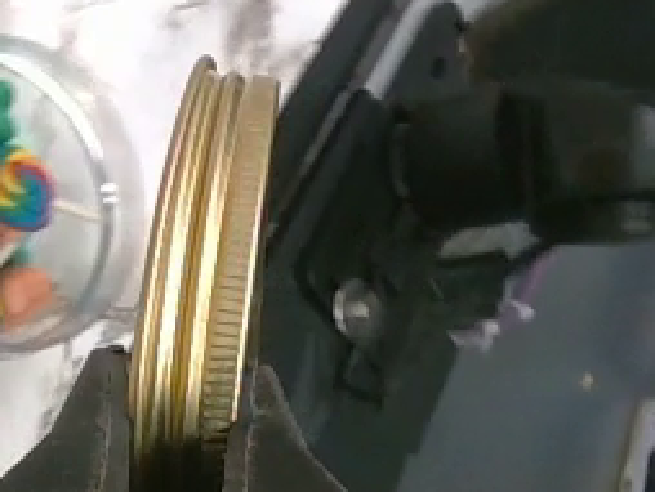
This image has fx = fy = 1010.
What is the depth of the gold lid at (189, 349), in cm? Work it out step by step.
Actual size ≈ 1.3 cm
Opposite edges: (135, 340), (250, 359)
Size in pixels = sqrt((250 - 135)^2 + (359 - 340)^2) = 117 px
Depth = focal length * actual size / size in pixels = 1010 * 1.3 / 117 = 11.2 cm
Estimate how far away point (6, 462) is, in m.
0.317
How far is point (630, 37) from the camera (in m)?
0.170
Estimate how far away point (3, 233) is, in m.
0.271
